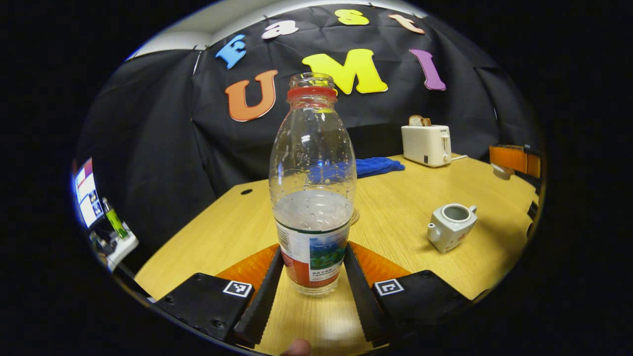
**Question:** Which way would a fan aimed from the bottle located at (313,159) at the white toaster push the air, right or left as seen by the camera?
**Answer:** Right.

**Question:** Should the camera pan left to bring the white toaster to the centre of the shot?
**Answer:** No.

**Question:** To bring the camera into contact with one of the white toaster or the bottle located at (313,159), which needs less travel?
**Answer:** The bottle.

